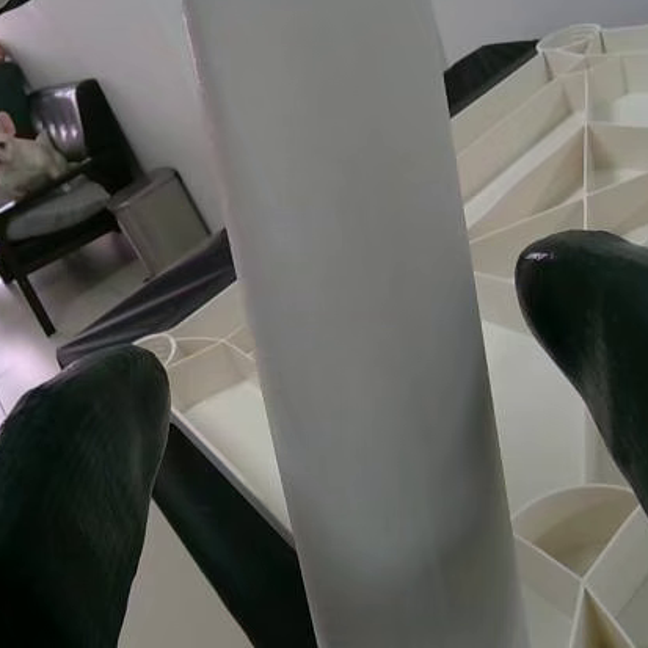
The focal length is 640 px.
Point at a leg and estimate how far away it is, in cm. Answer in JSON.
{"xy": [360, 287], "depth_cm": 8.5}
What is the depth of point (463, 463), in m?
0.089
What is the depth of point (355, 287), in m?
0.085
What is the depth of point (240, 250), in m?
0.094
